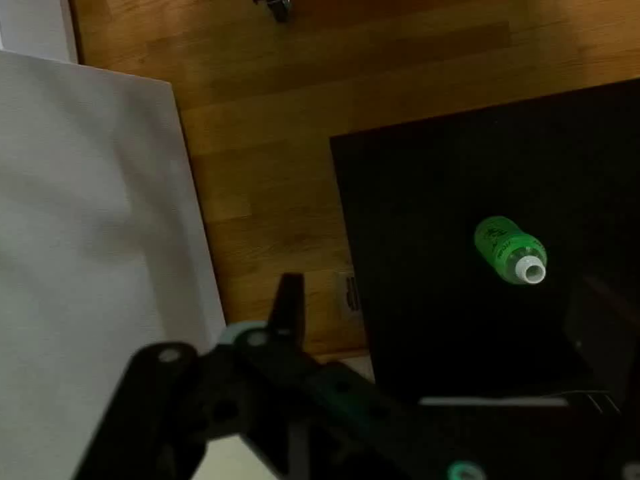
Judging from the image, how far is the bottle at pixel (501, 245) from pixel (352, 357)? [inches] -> Roughly 30.9 inches.
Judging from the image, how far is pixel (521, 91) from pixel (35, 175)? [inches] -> Roughly 39.1 inches.
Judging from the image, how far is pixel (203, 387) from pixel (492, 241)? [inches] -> Roughly 23.9 inches.
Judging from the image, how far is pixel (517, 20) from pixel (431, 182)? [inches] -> Roughly 23.2 inches.
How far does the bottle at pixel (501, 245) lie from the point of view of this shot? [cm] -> Roughly 62.0 centimetres.
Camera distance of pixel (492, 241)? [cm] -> Roughly 65.7 centimetres.
